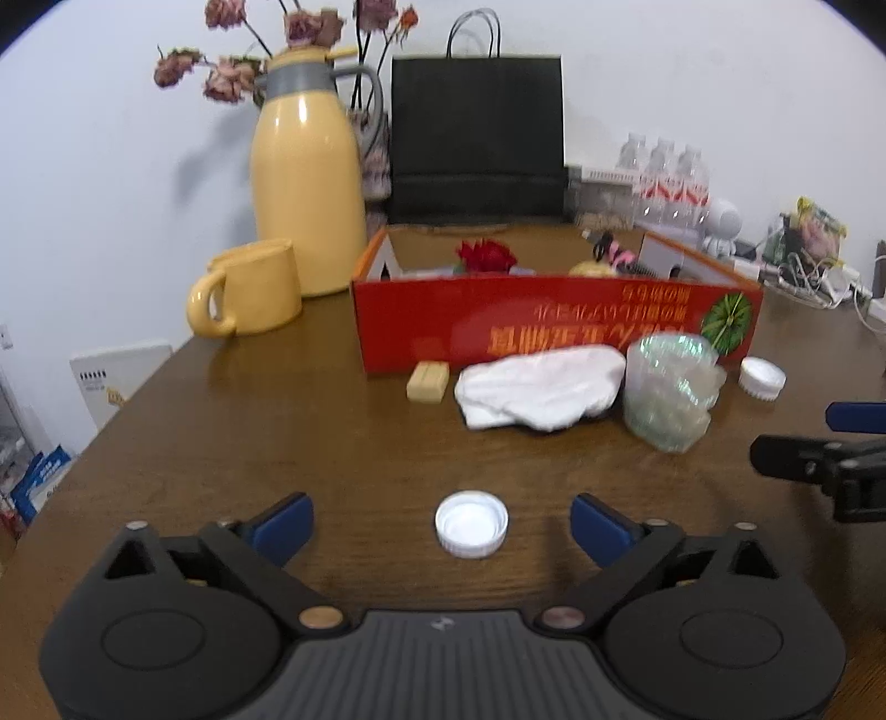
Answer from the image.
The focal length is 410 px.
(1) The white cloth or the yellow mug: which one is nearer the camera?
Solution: white cloth
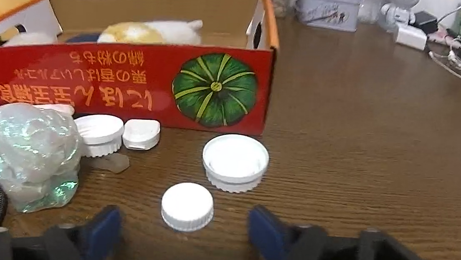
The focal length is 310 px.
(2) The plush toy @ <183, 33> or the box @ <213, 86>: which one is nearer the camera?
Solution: box
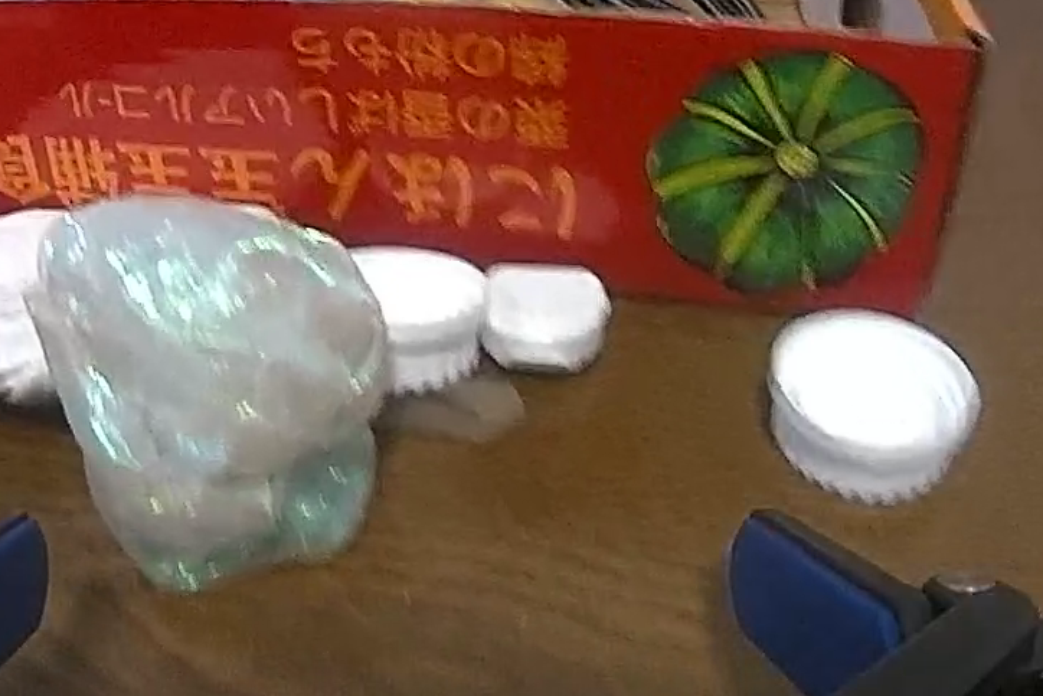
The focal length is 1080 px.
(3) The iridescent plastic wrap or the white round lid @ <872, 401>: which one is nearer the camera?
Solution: iridescent plastic wrap
